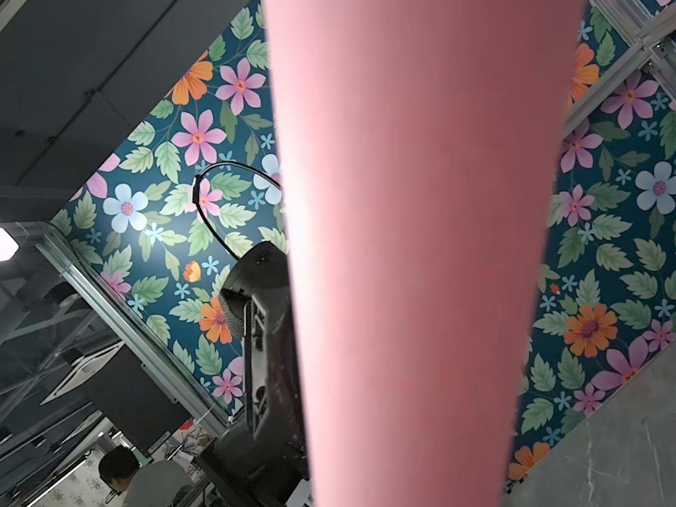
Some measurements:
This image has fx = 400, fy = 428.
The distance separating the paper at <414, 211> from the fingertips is 71 mm.
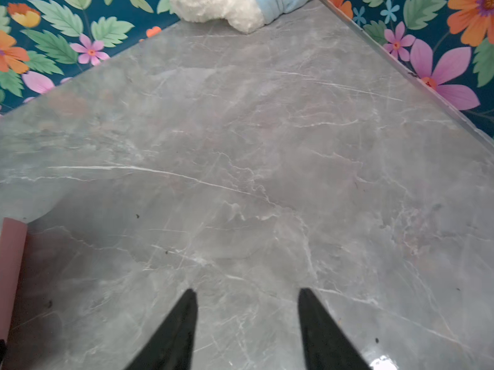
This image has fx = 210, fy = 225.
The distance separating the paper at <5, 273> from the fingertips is 315 mm.
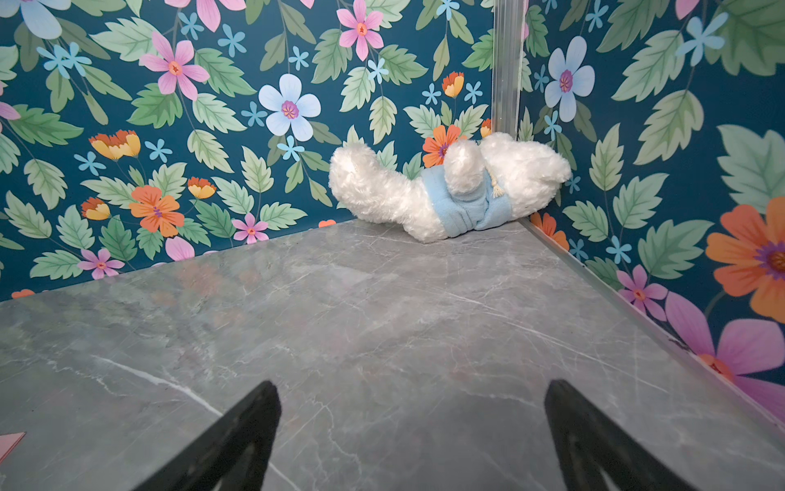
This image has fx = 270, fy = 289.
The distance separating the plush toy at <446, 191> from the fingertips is 258 mm.
